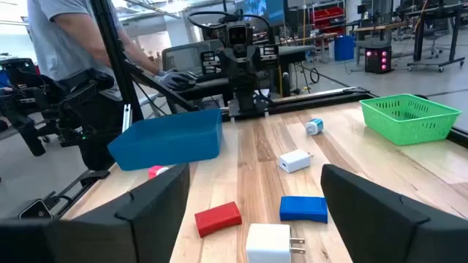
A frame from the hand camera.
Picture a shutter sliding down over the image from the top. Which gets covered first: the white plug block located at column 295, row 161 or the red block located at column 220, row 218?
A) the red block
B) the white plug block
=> B
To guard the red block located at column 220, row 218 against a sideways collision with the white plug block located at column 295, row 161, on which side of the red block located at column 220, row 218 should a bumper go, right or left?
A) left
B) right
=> B
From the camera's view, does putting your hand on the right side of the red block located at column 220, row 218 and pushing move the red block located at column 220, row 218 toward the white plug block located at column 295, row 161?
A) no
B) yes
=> A
